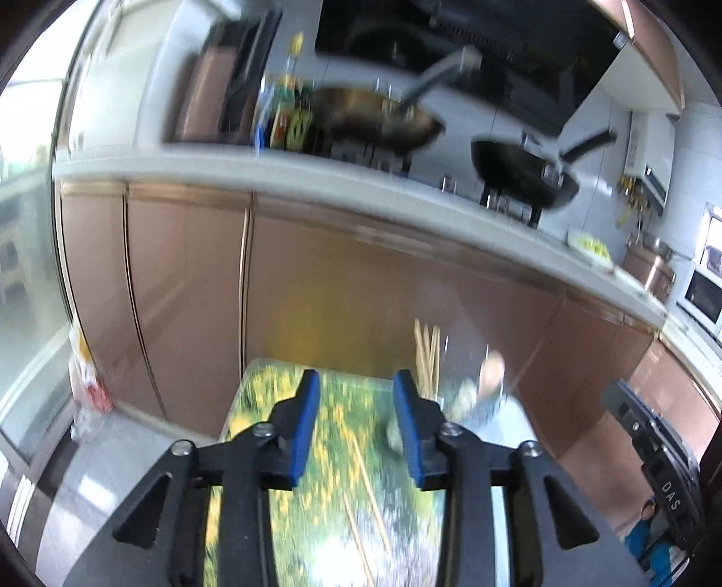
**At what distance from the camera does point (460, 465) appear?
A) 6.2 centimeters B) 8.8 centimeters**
A) 6.2 centimeters

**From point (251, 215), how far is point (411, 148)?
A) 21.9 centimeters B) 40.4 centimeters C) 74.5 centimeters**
B) 40.4 centimeters

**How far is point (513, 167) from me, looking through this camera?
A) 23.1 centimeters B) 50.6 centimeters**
B) 50.6 centimeters

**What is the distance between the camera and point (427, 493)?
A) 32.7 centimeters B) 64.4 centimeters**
A) 32.7 centimeters

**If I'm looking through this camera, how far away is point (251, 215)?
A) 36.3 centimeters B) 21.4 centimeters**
A) 36.3 centimeters

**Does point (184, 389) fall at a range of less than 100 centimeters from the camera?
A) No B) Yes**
B) Yes

